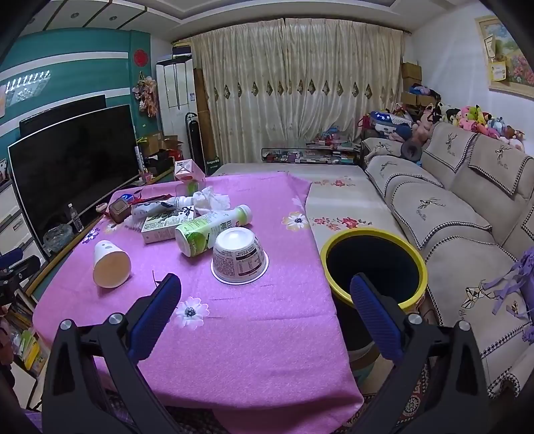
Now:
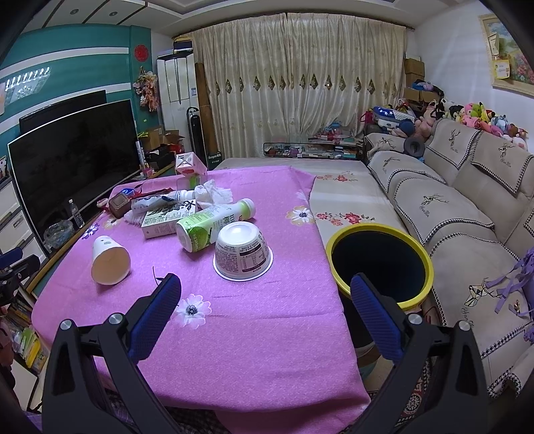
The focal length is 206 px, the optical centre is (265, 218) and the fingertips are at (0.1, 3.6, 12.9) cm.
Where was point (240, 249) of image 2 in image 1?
[237, 254]
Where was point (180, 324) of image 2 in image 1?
[179, 326]
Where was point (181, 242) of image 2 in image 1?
[180, 247]
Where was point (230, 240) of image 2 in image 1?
[227, 245]
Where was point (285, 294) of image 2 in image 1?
[280, 297]
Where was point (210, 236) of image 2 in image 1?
[208, 241]
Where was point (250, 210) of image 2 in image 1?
[246, 216]
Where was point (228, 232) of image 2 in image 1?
[225, 237]
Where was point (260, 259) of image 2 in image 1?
[256, 263]
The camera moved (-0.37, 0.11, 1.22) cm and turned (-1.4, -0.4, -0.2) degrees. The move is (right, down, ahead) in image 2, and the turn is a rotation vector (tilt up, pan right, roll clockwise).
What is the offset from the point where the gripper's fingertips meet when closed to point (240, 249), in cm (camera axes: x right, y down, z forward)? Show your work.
In image 1: (237, 254)
Lens distortion: small
Corrected for the turn = (237, 254) rotated by (1.4, 0.4, 0.2) degrees = (238, 249)
Parallax in x = 238 - 240 = -2 px, too small to triangulate
Depth by eye ≈ 26.6 cm
Right of the camera = (x - centre x) · depth / focal length = (240 - 265) · 26.6 / 206 = -3.2 cm
Down from the camera = (y - centre y) · depth / focal length = (249 - 218) · 26.6 / 206 = 4.0 cm
From the fingertips = (right, down, depth) - fingertips = (-3.2, 4.0, 26.6) - (0.1, 3.6, 12.9) = (-3.3, 0.4, 13.7) cm
Between the fingers? no
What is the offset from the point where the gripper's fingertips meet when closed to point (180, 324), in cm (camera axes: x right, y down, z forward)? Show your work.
In image 1: (179, 326)
Lens distortion: too large to triangulate
Depth by eye ≈ 21.6 cm
Right of the camera ≈ -10.6 cm
Down from the camera ≈ 13.3 cm
From the fingertips = (right, down, depth) - fingertips = (-10.6, 13.3, 21.6) - (0.1, 3.6, 12.9) = (-10.7, 9.7, 8.7) cm
Between the fingers? no
